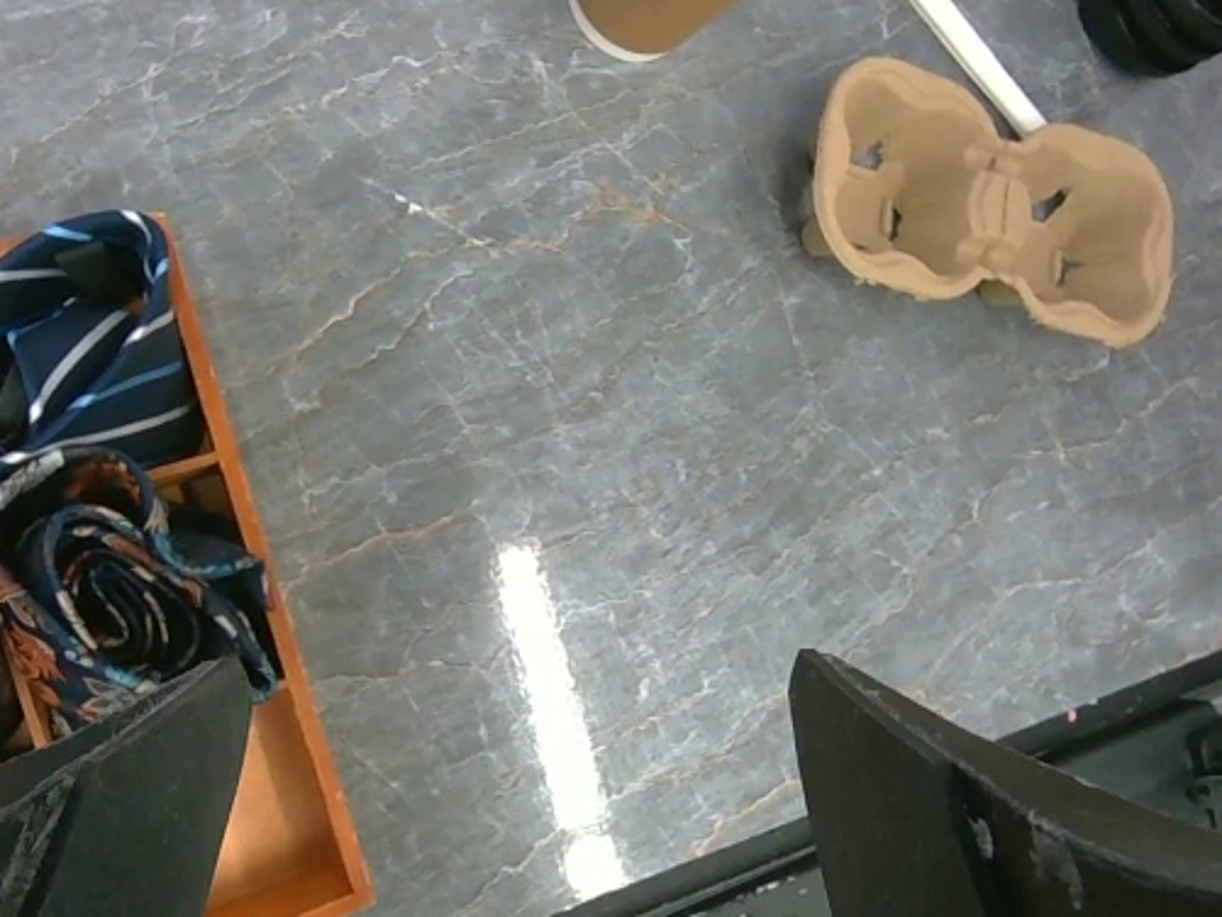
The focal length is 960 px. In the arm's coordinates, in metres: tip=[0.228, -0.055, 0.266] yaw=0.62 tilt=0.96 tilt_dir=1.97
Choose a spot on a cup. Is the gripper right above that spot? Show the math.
Cup: pixel (635, 13)
Spot straight below the gripper: (340, 627)
Error right in the picture ~ 0.117 m
Error up in the picture ~ 0.259 m
Picture right, in the arm's axes = (cos(yaw), sin(yaw)) = (cos(0.62), sin(0.62)) = (0.814, 0.581)
Picture up, in the arm's axes = (-sin(yaw), cos(yaw)) = (-0.581, 0.814)
Move = error right * picture right + error up * picture up = 0.117 * (0.814, 0.581) + 0.259 * (-0.581, 0.814) = (-0.055, 0.279) m
Target = tip + move = (0.228, -0.055) + (-0.055, 0.279) = (0.173, 0.224) m
Distance to move = sqrt((-0.055)**2 + 0.279**2) = 0.284 m
Lined up (within 0.02 m)? 0.284 >= 0.02, so no
